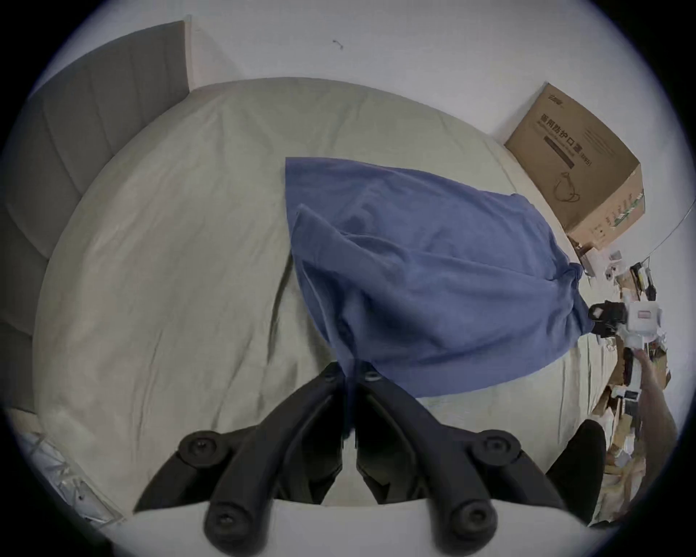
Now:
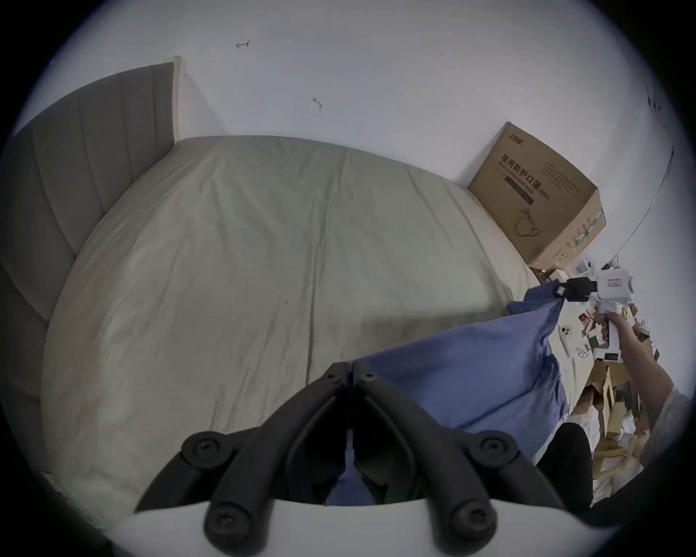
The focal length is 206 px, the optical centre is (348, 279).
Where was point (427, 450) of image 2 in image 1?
on the gripper
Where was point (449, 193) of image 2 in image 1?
[486, 144]
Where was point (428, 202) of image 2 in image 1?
[460, 142]
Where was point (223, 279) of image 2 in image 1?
[208, 185]
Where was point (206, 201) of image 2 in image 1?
[209, 126]
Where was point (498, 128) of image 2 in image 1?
[536, 88]
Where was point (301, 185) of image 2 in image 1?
[314, 110]
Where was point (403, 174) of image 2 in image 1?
[433, 116]
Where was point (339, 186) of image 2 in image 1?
[358, 113]
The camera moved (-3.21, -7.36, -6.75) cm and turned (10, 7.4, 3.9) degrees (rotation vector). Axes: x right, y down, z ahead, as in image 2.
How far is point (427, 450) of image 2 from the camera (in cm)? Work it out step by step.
Same point in image 1: it moves with the camera, so can't triangulate
Depth by eye ≈ 4.3 cm
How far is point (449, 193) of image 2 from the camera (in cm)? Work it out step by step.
Same point in image 1: (486, 144)
Lens distortion: too large to triangulate
Depth by eye ≈ 78.9 cm
